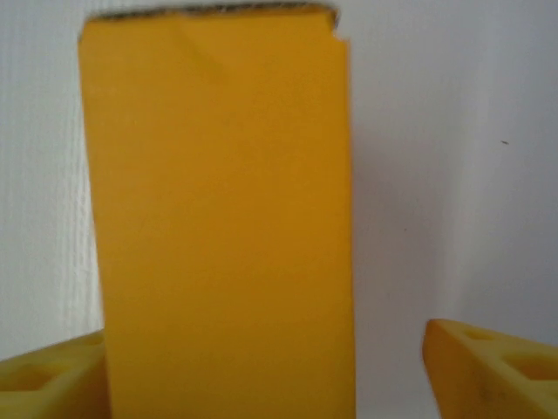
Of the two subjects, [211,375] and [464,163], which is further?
[464,163]

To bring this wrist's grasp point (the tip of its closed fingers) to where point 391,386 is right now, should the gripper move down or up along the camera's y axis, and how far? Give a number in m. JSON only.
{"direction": "down", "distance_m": 0.050}

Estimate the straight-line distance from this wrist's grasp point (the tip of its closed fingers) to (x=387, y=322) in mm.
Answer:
84

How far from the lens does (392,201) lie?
0.504 feet

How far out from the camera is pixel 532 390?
0.06 m

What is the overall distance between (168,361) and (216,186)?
0.03m

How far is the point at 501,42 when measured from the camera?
0.15 m

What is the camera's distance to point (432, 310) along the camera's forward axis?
15.9 cm

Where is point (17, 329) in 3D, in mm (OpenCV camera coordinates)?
(-124, 56, 158)

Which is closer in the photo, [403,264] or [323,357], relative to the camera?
[323,357]

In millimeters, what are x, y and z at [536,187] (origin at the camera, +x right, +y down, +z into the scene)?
(117, -10, 154)

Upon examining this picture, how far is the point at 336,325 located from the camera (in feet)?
0.19

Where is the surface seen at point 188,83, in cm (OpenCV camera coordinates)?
(-1.5, -2.0, 5.4)

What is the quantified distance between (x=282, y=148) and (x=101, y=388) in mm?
63

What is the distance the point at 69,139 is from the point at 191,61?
12.4 centimetres

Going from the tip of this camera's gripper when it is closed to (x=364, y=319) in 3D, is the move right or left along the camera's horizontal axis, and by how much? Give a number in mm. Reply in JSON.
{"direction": "right", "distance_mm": 38}

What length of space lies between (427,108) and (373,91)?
0.083 ft

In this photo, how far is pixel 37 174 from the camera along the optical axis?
0.493 ft

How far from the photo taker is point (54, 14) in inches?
5.64

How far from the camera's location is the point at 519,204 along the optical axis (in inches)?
6.08

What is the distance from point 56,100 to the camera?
0.15 m

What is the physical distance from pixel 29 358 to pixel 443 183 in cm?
15.7

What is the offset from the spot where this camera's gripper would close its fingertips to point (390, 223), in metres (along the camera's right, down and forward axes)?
(0.049, -0.029, 0.061)

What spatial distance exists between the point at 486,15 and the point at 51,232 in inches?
8.46

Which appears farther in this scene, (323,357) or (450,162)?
(450,162)
